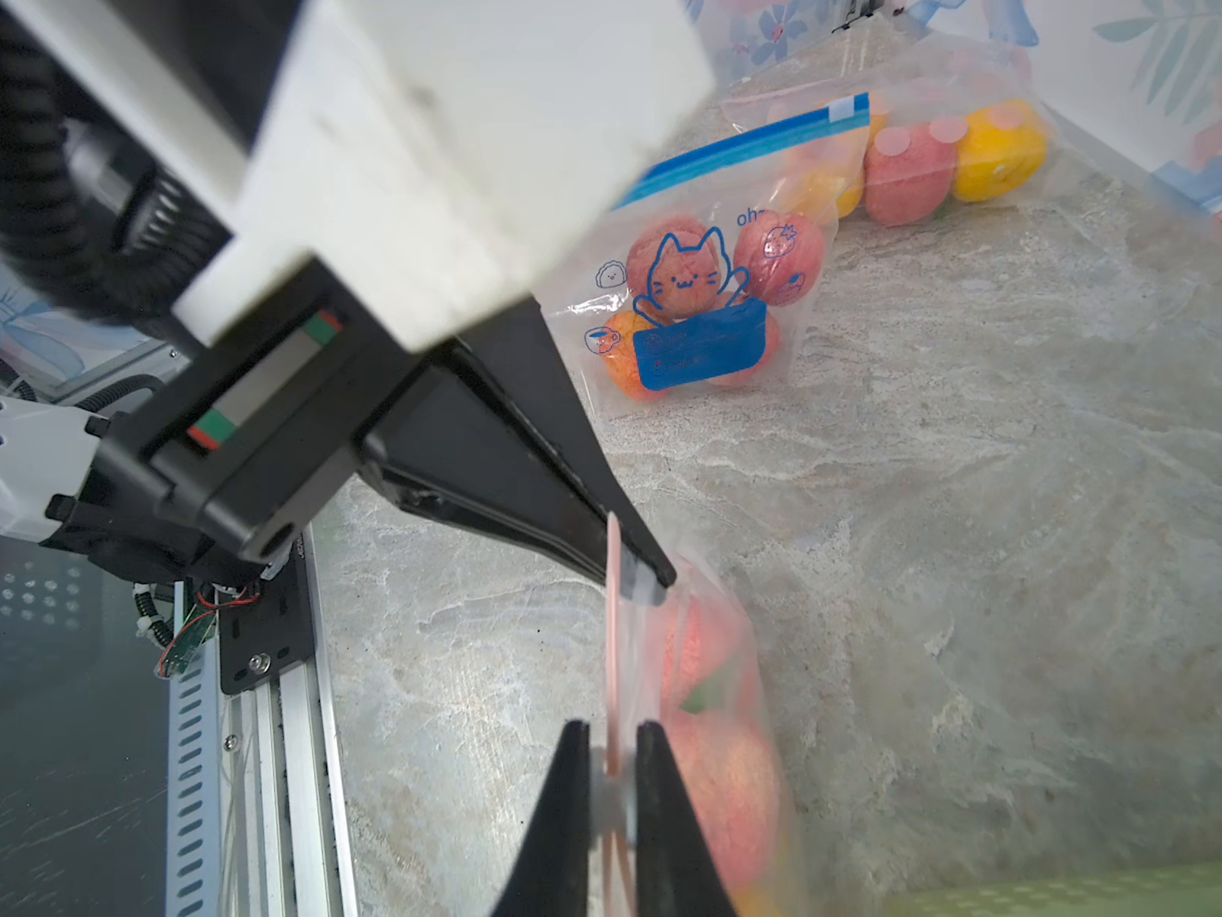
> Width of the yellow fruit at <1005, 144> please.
0.067 metres
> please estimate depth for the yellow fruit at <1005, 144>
0.373 metres
